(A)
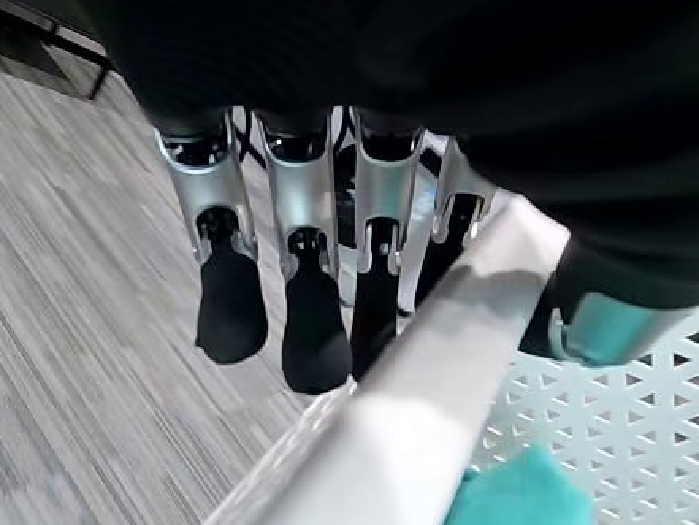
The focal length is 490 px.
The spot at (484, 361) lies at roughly 8.6 centimetres from the camera.
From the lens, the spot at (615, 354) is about 10.1 centimetres away.
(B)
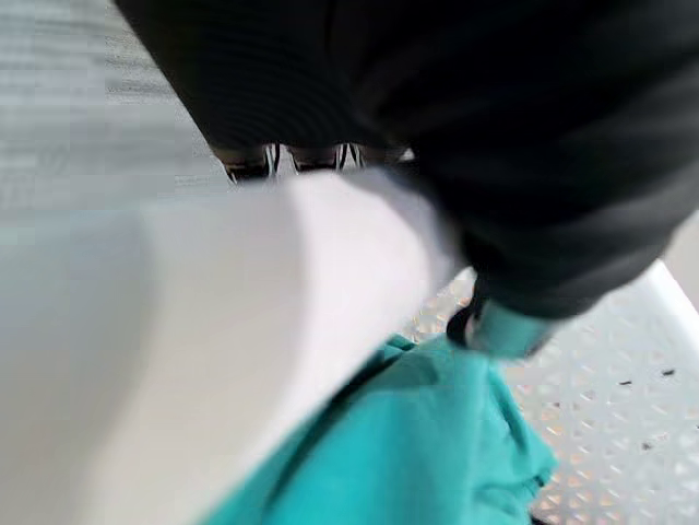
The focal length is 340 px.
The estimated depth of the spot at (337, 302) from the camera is 6.0 centimetres.
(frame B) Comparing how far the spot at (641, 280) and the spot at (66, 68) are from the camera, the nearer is the spot at (641, 280).
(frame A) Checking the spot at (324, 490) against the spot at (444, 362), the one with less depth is the spot at (324, 490).
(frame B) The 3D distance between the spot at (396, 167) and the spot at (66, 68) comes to 68.4 centimetres.
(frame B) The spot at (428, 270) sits 7.1 centimetres from the camera.
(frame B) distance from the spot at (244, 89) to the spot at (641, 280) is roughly 15.8 centimetres
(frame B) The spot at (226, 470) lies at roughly 5.5 centimetres from the camera.
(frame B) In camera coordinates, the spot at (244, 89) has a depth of 7.0 centimetres.
